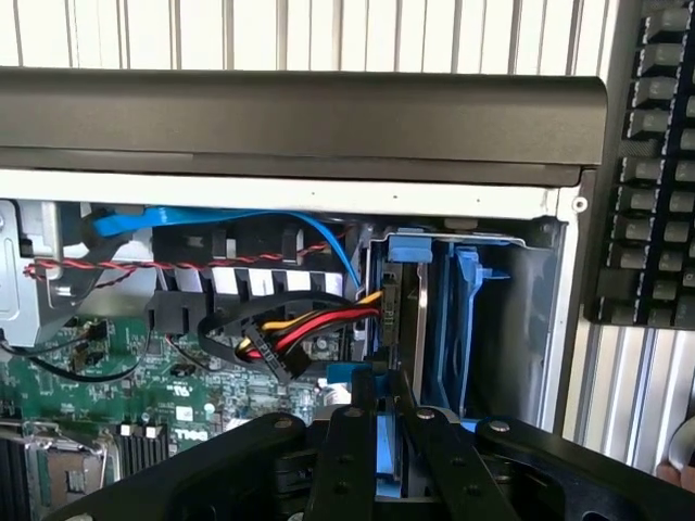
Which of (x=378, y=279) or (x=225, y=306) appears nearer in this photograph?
(x=378, y=279)

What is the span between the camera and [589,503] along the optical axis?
0.271ft

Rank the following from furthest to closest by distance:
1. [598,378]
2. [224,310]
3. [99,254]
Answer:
[598,378], [224,310], [99,254]

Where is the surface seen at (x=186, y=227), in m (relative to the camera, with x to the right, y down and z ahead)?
(-0.085, -0.020, 0.225)

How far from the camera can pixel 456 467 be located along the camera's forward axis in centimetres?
8.2

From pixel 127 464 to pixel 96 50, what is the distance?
1.069ft

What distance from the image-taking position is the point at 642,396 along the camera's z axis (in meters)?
0.329

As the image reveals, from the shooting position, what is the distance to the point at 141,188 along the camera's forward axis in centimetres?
15.4

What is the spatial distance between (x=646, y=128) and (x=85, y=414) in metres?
0.459

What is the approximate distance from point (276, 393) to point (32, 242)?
0.190m

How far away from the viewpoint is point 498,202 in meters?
0.144

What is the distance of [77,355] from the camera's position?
1.091ft

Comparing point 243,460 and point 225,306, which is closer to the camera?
point 243,460

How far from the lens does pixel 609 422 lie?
0.335 meters

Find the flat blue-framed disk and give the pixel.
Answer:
[388, 461]

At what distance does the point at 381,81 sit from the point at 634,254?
8.82 inches

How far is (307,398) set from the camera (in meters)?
0.328

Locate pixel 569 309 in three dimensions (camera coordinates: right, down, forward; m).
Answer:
(0.079, 0.016, 0.150)
